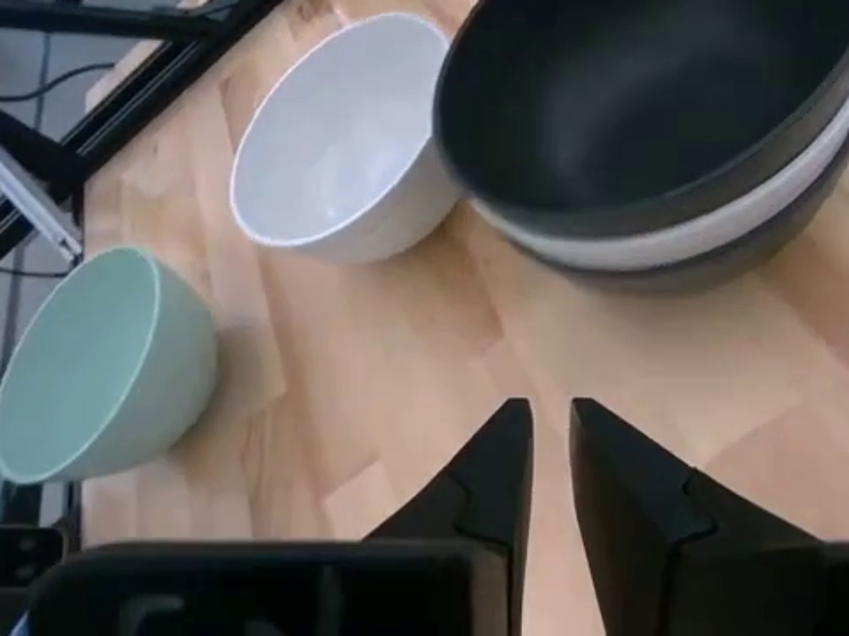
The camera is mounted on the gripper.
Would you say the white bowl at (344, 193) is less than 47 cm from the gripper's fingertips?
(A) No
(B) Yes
(B) Yes

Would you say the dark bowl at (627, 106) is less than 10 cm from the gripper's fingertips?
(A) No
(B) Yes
(A) No

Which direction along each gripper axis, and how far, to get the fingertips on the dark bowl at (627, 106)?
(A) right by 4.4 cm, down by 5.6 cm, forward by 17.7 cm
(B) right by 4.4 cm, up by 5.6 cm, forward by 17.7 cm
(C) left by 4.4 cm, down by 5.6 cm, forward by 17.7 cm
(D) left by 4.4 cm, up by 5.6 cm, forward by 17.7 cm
(B) right by 4.4 cm, up by 5.6 cm, forward by 17.7 cm

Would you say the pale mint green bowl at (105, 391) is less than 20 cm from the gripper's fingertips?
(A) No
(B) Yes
(A) No

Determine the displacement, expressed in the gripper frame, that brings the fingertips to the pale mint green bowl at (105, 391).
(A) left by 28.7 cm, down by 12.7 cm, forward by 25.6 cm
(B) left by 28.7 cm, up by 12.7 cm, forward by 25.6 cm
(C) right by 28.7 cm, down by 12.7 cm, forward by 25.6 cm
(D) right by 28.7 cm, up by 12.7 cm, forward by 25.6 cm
(A) left by 28.7 cm, down by 12.7 cm, forward by 25.6 cm

